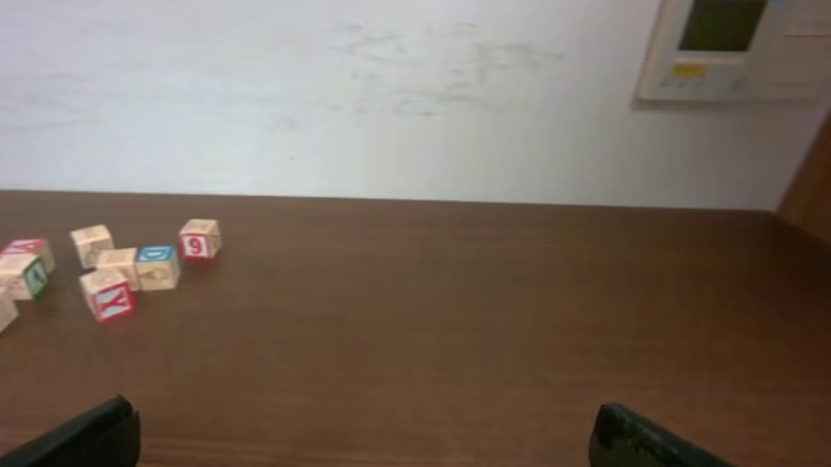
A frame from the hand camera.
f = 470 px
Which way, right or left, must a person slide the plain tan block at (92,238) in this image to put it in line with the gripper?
Right.
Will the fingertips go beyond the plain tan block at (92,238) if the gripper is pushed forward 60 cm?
Yep.
